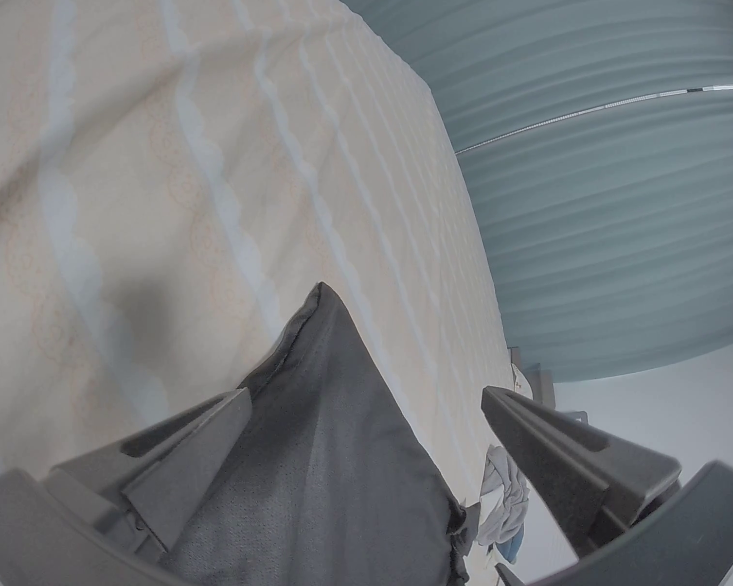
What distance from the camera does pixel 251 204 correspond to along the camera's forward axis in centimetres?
13.2

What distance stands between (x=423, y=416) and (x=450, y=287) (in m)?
0.235

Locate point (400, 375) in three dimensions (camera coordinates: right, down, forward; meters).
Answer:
(0.033, 0.082, 0.242)

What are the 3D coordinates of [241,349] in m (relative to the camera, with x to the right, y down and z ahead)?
(-0.062, 0.029, 0.118)

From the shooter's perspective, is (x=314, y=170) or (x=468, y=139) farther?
(x=468, y=139)

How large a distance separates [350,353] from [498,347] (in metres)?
0.895

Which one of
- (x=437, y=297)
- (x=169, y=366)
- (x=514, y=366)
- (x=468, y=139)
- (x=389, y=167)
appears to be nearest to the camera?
(x=169, y=366)

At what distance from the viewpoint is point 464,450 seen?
0.389m

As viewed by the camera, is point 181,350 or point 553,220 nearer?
point 181,350

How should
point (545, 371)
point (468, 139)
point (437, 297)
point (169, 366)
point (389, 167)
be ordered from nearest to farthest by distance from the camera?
1. point (169, 366)
2. point (389, 167)
3. point (437, 297)
4. point (468, 139)
5. point (545, 371)

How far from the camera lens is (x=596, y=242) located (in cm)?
104.7

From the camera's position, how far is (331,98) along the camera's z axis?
21.7 centimetres

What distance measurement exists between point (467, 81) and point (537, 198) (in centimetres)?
69.8

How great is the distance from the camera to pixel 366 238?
23.1 cm

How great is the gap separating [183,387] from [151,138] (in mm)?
117

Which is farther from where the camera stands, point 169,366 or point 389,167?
point 389,167

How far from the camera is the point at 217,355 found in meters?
0.107

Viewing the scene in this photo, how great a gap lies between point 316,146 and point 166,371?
7.59 inches

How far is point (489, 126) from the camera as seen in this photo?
1.025 metres

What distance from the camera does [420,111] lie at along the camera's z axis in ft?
1.846

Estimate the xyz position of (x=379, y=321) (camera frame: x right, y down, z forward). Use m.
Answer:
(0.011, 0.026, 0.226)

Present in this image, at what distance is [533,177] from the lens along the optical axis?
3.436 ft

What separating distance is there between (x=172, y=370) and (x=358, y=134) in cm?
27.7
